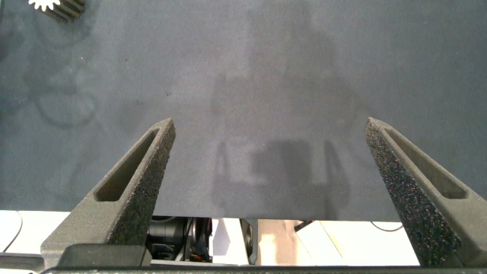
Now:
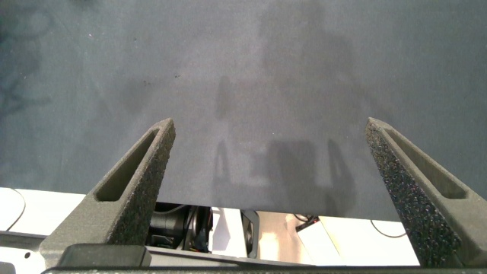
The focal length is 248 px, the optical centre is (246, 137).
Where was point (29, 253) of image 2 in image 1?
[31, 273]
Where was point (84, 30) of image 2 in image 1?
[75, 53]
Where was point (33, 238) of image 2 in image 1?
[34, 258]
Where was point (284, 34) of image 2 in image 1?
[269, 49]
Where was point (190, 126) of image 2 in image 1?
[184, 141]
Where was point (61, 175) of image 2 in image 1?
[60, 195]
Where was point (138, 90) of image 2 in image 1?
[131, 109]
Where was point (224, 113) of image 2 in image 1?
[215, 128]
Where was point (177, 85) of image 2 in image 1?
[169, 103]
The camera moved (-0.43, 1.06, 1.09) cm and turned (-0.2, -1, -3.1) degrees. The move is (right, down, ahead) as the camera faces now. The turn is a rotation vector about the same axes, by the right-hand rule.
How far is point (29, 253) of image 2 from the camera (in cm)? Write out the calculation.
Same point in image 1: (31, 273)
Lens distortion: small
Corrected for the turn = (31, 273) rotated by (0.2, 1, 3.1) degrees = (32, 258)
Parallax in y = 258 - 253 = 5 px, too small to triangulate
Depth by eye ~ 29.4 cm
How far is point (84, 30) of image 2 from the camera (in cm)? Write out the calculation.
Same point in image 1: (75, 53)
Lens distortion: small
Corrected for the turn = (75, 53) rotated by (0.2, 1, 3.1) degrees = (86, 44)
Parallax in y = 44 - 30 = 14 px
Pixels from centre = 44 - 137 = -93 px
Depth = (focal length * move down - pixels from centre * move ahead) / parallax = (248 * 1.06 - (-93) * 1.09) / 14 = (262.88 - (-101.37)) / 14 = 364.25 / 14 = 26.0 cm
